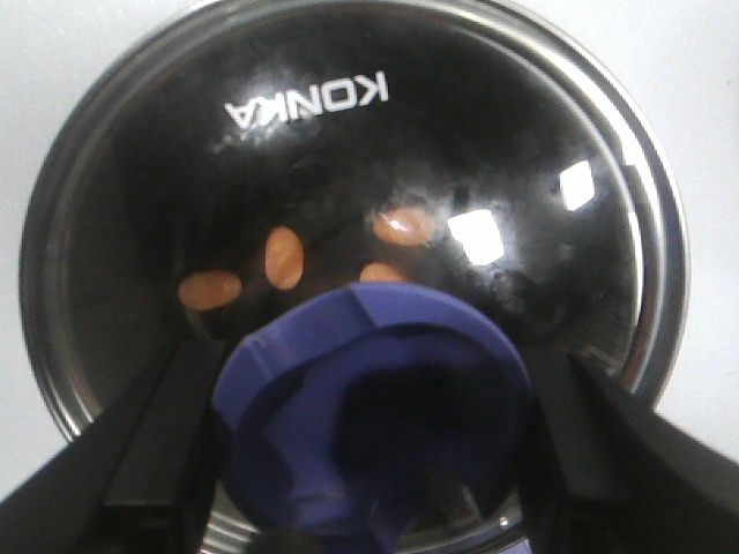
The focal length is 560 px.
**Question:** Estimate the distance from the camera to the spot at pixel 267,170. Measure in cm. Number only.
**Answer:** 21.6

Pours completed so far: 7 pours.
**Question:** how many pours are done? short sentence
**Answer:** 7 pours are done so far.

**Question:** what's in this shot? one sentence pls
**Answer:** A dark gripper is at a blue cup-like object over a shiny round metal bowl marked KONKA, with a few orange-brown nut-like pieces inside.

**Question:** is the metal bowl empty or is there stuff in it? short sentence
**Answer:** It has a few small pieces in it.

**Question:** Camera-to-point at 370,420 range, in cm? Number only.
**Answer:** 9.7

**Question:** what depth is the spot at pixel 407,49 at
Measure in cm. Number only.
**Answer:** 18.4

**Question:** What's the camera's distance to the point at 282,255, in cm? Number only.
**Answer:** 23.6

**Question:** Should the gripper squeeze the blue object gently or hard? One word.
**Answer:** Gently

